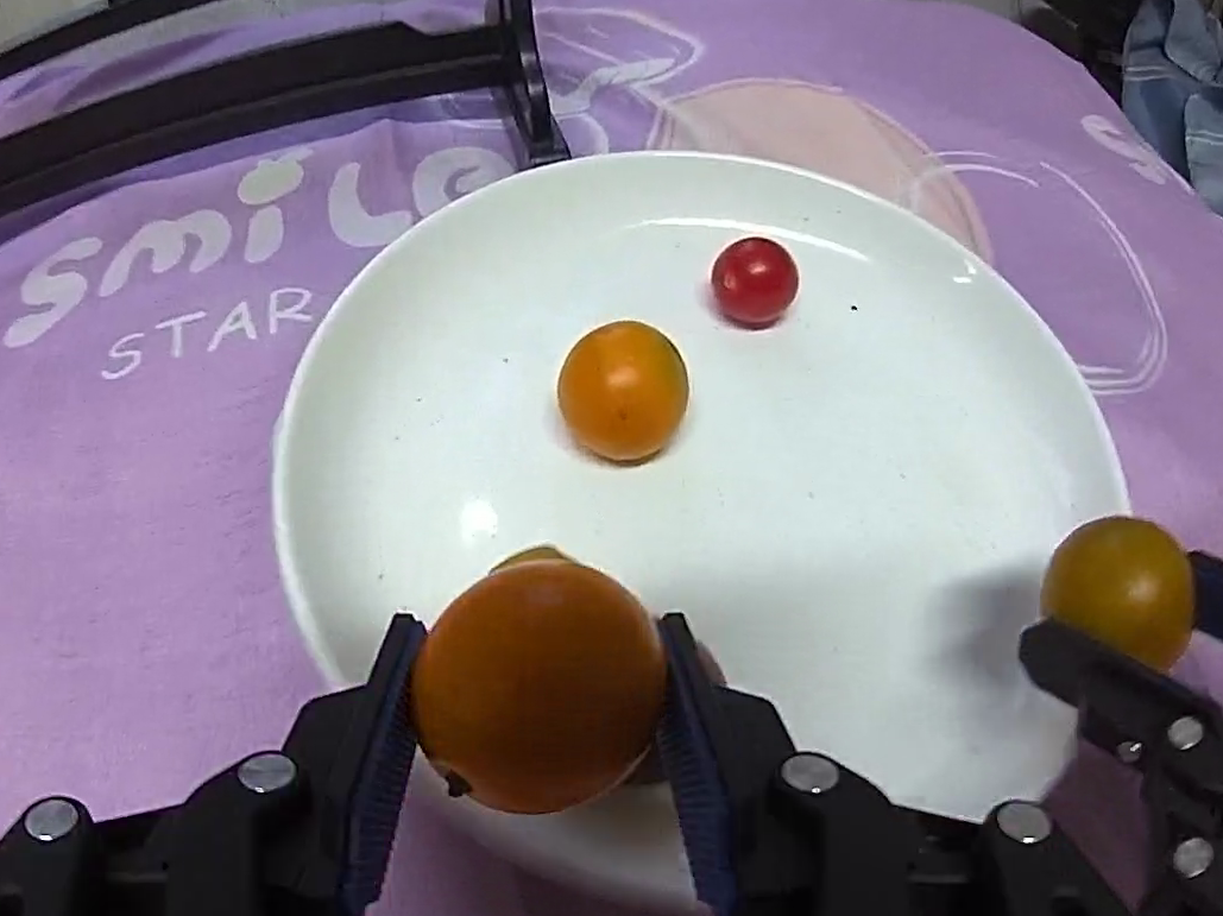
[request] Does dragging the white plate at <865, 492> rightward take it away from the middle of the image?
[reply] Yes.
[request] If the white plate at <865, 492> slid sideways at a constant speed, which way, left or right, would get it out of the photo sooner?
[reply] Right.
